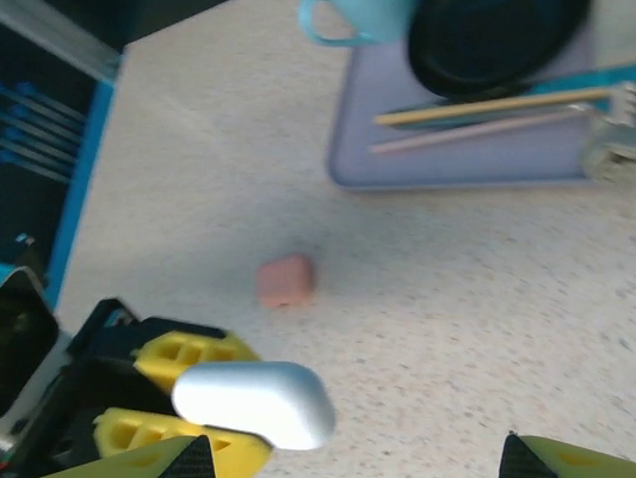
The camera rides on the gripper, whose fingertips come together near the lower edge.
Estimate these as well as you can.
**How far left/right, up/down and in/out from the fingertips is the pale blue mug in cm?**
0.6 centimeters right, 10.7 centimeters up, 39.9 centimeters forward.

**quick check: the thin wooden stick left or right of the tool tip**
Right.

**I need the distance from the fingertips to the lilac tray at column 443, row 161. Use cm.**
32.9 centimeters.

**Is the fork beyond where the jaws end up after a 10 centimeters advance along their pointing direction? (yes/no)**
Yes.

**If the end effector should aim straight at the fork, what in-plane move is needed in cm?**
18.0 centimeters right, 4.7 centimeters up.

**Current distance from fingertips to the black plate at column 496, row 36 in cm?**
38.1 centimeters.

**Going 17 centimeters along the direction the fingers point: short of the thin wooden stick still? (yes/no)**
Yes.

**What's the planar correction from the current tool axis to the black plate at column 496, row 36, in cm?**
11.5 centimeters right, 8.7 centimeters up.

